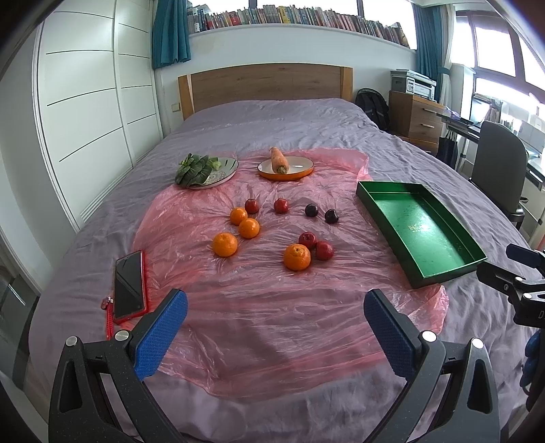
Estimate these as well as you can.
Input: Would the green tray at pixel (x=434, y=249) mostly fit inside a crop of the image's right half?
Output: Yes.
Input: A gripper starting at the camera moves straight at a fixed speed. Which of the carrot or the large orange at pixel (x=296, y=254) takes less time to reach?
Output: The large orange.
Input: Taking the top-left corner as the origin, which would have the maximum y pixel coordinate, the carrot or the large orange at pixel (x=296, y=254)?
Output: The large orange.
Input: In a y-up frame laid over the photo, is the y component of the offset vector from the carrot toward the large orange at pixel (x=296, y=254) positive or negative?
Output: Negative.
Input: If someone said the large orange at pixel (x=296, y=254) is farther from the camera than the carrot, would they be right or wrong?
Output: Wrong.
